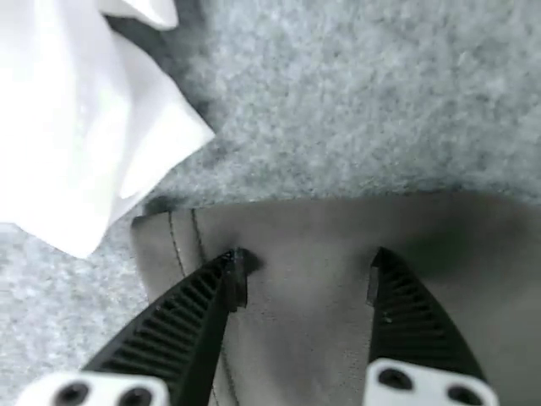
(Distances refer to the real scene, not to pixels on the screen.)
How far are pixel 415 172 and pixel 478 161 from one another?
1.8cm

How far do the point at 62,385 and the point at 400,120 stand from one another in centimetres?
10.3

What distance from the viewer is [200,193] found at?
4.57 inches

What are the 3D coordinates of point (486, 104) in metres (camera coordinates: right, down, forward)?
(0.063, -0.027, 0.108)

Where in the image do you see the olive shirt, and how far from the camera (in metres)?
(321, 246), 0.122 metres

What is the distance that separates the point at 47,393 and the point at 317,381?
0.096 m

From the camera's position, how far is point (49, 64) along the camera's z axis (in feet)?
0.214

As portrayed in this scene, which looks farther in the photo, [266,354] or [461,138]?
[266,354]

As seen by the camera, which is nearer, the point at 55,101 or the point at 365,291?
the point at 55,101

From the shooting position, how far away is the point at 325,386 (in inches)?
5.54

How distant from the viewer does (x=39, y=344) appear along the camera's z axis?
5.42 inches

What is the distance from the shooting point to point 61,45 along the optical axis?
6.5cm

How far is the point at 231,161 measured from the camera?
0.370 feet

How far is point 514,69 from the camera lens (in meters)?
0.105

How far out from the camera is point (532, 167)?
11.5 cm

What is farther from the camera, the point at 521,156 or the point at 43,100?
the point at 521,156

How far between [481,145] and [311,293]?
0.069 meters

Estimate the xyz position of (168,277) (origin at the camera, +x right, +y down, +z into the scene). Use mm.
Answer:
(-29, 25, 122)
